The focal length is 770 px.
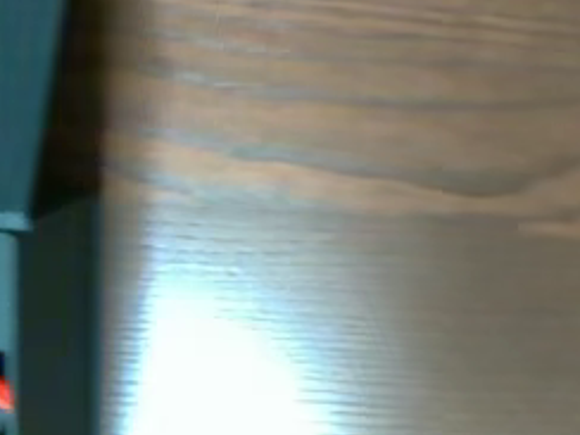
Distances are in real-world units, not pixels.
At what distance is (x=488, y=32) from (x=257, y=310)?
156 millimetres

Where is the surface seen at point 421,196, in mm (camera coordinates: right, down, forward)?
(58, -9, 332)

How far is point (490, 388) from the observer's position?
0.347m

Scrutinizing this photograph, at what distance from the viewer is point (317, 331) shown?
1.137 ft

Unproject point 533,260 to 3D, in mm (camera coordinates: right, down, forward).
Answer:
(110, 19, 334)

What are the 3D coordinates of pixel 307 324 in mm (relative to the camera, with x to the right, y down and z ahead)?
(9, 48, 346)

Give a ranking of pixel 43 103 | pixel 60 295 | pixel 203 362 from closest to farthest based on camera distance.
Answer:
pixel 43 103
pixel 60 295
pixel 203 362

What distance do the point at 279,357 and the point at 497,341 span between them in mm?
99

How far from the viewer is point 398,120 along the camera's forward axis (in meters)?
0.327

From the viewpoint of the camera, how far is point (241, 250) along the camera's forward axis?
342mm

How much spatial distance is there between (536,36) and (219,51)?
13.1cm

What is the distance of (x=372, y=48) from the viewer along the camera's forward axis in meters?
0.323

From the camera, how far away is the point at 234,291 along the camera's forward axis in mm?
346

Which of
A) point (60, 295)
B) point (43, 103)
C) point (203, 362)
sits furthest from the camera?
point (203, 362)

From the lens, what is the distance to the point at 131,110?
13.16 inches

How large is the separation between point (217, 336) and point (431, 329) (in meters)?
0.095

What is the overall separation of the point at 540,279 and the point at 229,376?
14.7 centimetres

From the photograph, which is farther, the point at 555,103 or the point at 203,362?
the point at 203,362

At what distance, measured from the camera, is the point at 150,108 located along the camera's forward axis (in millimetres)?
333

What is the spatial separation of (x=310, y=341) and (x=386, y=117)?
0.105m

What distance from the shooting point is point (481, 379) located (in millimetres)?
346

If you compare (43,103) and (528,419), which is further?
(528,419)

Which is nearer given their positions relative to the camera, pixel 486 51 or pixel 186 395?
pixel 486 51
